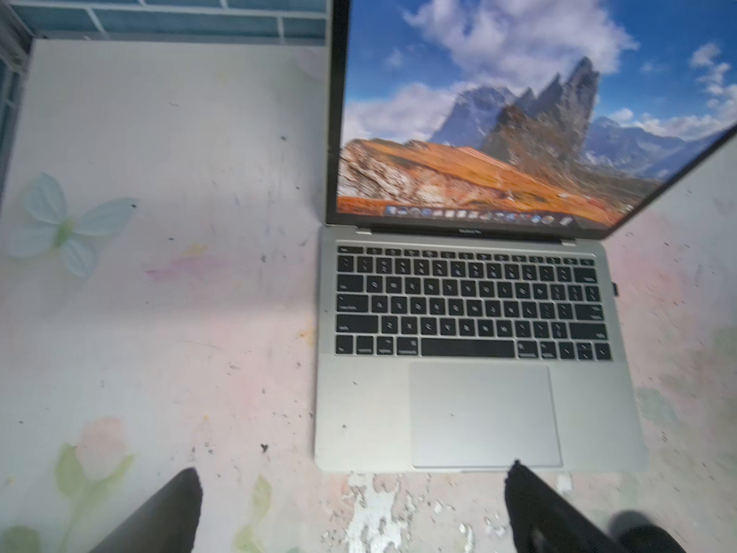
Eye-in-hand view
Of the spot at pixel (x=493, y=173) and the spot at pixel (x=665, y=319), the more distant from the viewpoint is the spot at pixel (x=665, y=319).
From the receiver seen at (x=615, y=288) to the spot at pixel (x=17, y=180) it is 62.9 cm.
The receiver seen at (x=615, y=288) lies at roughly 35.1 cm from the camera.
From where the picture was taken, the spot at pixel (x=416, y=173) is about 26.2 cm away.
From the spot at pixel (x=355, y=43) to the spot at pixel (x=493, y=173) it is 14.4 cm.
In the depth comparison of the spot at pixel (x=355, y=43) and the spot at pixel (x=160, y=158), the closer one is the spot at pixel (x=355, y=43).
Going straight from the spot at pixel (x=242, y=201) to the spot at pixel (x=160, y=158) covers 10.0 cm.
Looking through the camera, the spot at pixel (x=242, y=201) is about 32.0 cm away.
